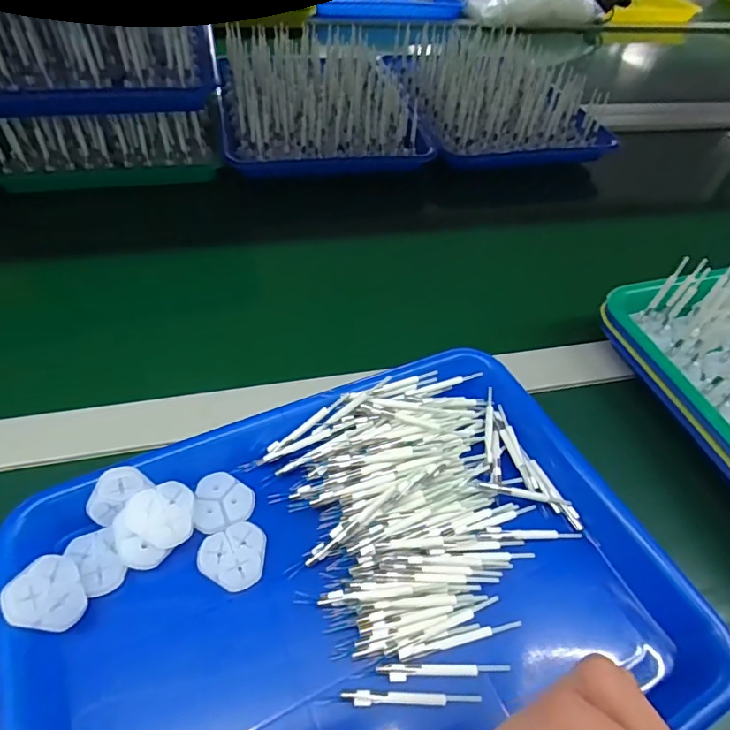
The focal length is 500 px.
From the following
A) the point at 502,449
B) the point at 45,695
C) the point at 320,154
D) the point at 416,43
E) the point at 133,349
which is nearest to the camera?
the point at 45,695

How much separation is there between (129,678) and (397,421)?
19.7 centimetres

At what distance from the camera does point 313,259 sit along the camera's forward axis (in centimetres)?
84.8

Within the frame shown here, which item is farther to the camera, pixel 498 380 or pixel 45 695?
pixel 498 380

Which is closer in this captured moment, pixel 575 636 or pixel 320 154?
pixel 575 636

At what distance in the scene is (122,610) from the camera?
0.27m

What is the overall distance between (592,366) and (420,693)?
0.29m

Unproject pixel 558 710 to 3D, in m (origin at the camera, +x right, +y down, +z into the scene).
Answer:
(0.056, 0.101, 0.147)

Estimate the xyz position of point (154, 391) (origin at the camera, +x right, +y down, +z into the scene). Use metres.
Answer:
(-0.366, 0.045, 0.867)

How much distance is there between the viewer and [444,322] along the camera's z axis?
867 millimetres

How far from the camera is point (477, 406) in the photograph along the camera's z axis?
36.4 cm

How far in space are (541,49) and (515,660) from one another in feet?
3.63

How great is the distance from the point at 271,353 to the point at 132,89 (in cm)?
51.3

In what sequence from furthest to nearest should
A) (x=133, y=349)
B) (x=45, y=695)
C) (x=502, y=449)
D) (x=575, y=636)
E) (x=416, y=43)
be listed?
(x=133, y=349), (x=416, y=43), (x=502, y=449), (x=575, y=636), (x=45, y=695)

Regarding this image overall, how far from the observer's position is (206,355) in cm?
89.5

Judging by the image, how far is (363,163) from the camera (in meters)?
0.57

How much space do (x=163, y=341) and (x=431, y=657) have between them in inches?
28.78

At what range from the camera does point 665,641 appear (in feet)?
0.92

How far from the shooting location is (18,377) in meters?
0.73

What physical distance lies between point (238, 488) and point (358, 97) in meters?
0.55

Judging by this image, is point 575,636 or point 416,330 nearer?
point 575,636

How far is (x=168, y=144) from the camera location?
1.712 ft

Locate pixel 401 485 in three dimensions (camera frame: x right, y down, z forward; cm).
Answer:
(2.1, 6.9, 28.8)
